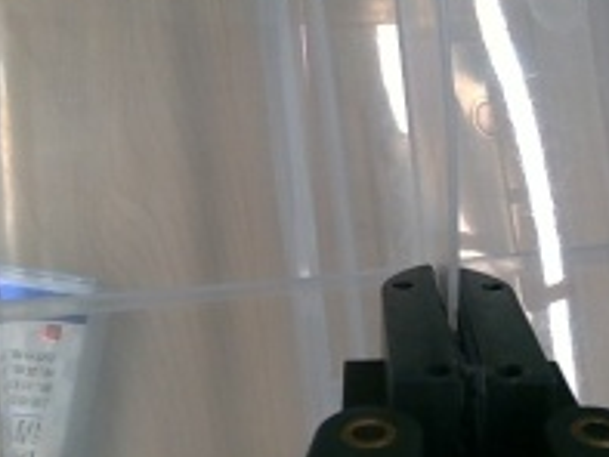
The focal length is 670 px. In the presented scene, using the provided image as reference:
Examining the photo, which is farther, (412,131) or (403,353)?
(412,131)

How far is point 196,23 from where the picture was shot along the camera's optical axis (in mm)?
253

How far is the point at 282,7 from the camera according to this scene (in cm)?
25.5

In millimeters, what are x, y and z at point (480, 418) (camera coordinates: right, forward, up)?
(21, 77, -23)

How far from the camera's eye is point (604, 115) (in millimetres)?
255

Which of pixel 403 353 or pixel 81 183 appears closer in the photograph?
pixel 403 353

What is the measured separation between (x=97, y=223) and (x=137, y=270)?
20 millimetres

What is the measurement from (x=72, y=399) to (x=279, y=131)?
0.374ft

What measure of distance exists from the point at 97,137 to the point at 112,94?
16 mm

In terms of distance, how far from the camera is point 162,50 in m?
0.250

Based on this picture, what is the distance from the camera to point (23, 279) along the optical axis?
22.4 centimetres

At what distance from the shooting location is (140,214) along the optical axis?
0.785 feet

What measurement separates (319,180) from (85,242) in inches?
3.23

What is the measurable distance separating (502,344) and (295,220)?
16.4 centimetres

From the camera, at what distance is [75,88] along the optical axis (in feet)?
0.800

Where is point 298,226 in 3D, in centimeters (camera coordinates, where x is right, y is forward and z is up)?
(-0.1, 24.4, 0.0)

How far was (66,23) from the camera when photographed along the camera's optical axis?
0.248m

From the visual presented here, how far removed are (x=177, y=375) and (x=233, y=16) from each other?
12.9 centimetres

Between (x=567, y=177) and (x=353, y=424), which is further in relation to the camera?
(x=567, y=177)

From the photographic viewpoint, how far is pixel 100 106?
0.244 meters

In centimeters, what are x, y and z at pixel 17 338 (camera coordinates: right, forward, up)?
(-8.9, 22.1, -3.5)
